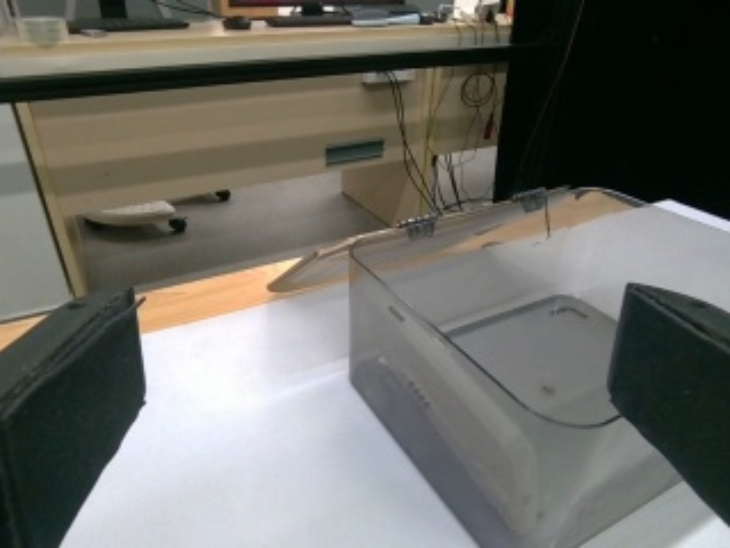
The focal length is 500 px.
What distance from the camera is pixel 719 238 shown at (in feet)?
1.091

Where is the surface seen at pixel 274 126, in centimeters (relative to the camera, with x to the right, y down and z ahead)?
(-26.3, -42.6, 141.6)

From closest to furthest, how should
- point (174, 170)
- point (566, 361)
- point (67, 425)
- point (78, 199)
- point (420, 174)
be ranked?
point (67, 425) → point (566, 361) → point (78, 199) → point (174, 170) → point (420, 174)

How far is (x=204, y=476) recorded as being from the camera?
0.266 metres

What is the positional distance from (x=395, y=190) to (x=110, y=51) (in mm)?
1095

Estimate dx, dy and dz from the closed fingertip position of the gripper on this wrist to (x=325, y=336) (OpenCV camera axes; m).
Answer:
(-0.031, 0.041, 0.266)

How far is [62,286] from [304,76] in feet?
2.852

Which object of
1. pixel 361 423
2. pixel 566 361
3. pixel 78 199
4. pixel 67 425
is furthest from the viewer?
pixel 78 199

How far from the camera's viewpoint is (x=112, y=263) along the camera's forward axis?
1.672 metres

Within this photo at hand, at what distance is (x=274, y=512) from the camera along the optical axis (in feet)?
0.824

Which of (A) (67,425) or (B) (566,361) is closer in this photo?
(A) (67,425)

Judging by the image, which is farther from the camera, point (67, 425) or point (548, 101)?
point (548, 101)

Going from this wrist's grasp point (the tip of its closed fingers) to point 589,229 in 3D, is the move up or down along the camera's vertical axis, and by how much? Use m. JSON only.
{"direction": "up", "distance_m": 0.043}

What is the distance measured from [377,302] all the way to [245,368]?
0.127 metres

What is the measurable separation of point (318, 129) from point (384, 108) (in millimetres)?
229

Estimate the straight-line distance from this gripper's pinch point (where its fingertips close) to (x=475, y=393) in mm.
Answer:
117

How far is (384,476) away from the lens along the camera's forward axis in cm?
27.5

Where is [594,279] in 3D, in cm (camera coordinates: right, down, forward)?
(18.6, 0.5, 42.1)

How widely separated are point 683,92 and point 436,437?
4.595ft

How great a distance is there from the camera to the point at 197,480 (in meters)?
0.263

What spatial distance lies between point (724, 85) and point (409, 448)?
1.350 metres

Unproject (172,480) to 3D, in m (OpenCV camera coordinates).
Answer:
(-0.106, 0.113, 0.262)

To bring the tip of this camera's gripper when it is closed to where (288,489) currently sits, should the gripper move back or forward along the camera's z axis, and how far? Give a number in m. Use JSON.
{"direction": "forward", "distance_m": 0.149}

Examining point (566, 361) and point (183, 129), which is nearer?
point (566, 361)

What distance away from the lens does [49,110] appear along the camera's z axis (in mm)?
1110

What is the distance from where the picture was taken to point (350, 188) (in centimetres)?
222.7

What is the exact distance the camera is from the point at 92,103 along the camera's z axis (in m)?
1.150
